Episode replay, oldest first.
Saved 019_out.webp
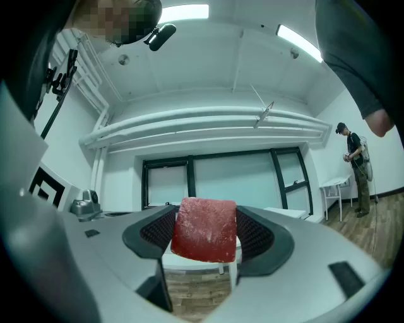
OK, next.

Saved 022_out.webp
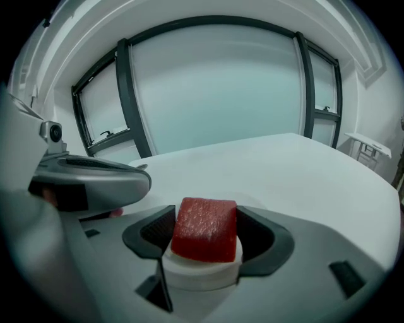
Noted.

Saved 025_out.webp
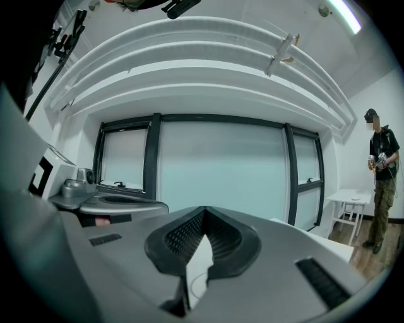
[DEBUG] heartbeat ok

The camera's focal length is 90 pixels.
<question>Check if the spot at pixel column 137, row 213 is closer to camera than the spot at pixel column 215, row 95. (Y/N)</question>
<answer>Y</answer>
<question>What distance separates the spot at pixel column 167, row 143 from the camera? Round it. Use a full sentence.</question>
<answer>The depth at the spot at pixel column 167, row 143 is 1.0 m.</answer>
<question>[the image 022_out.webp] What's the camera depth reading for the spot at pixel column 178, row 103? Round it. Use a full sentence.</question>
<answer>The spot at pixel column 178, row 103 sits 0.7 m from the camera.</answer>
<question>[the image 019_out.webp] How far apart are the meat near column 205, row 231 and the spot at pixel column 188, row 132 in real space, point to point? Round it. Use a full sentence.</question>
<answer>Taking depth into account, the meat near column 205, row 231 and the spot at pixel column 188, row 132 are 1.5 m apart.</answer>
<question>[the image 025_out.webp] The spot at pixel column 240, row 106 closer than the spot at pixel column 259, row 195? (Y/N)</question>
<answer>Y</answer>
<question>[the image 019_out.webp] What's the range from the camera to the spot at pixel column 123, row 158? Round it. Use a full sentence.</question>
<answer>The spot at pixel column 123, row 158 is at a depth of 1.4 m.</answer>
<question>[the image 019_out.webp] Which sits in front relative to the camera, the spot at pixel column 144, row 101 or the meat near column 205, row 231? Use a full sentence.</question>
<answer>Between the meat near column 205, row 231 and the spot at pixel column 144, row 101, the nearer to the camera turns out to be the meat near column 205, row 231.</answer>
